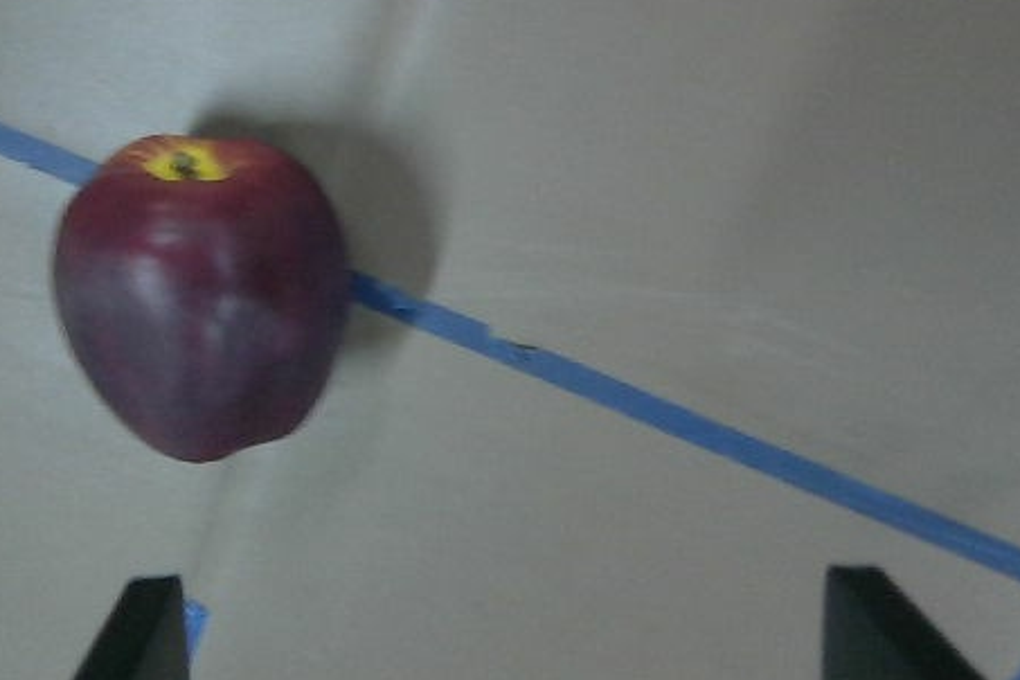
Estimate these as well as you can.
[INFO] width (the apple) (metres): 0.076
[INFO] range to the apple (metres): 0.258
